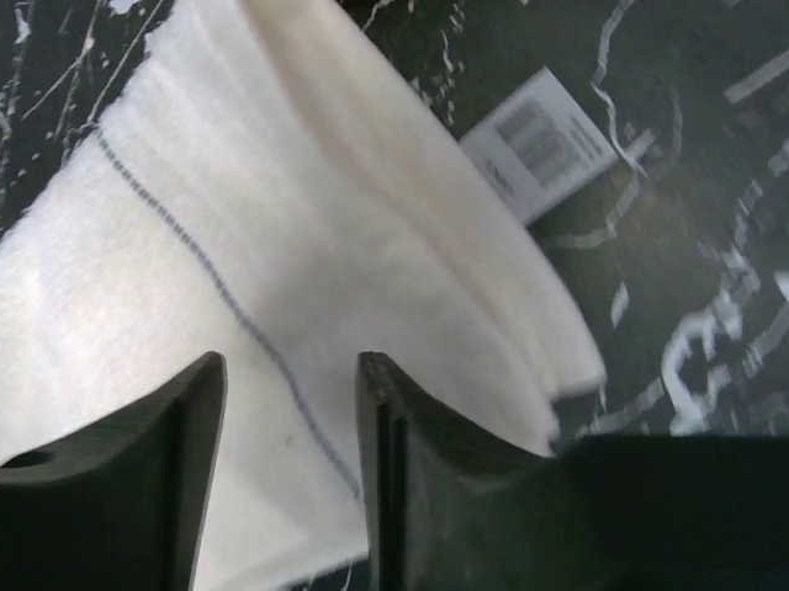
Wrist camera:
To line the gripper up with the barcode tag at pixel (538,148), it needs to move 7 cm right.
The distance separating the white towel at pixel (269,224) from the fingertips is 5 cm.
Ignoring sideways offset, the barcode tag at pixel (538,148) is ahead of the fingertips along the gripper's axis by 4 cm.
